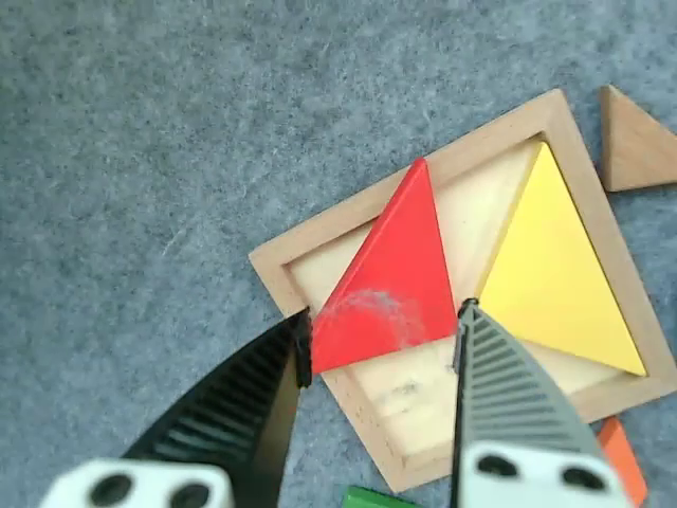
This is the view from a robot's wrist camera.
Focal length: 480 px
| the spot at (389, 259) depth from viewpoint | 6.3 inches. |
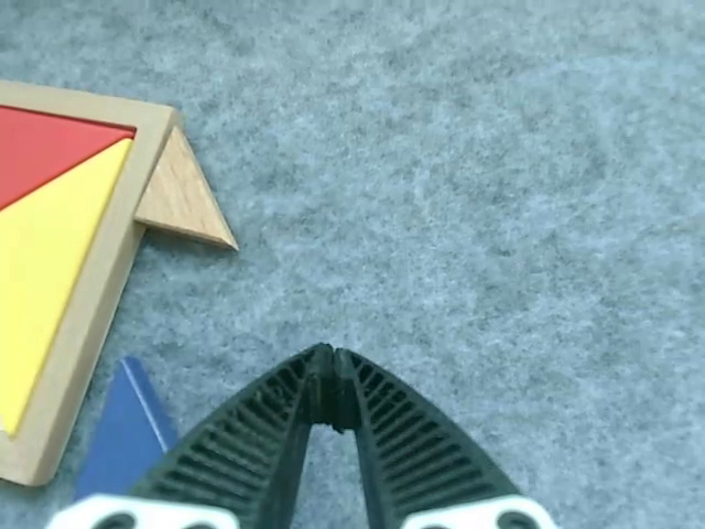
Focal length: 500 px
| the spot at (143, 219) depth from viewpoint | 6.1 inches. |
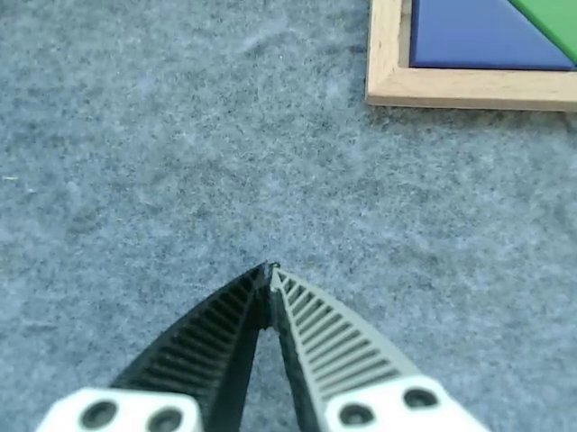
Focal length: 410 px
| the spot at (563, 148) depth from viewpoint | 5.1 inches. |
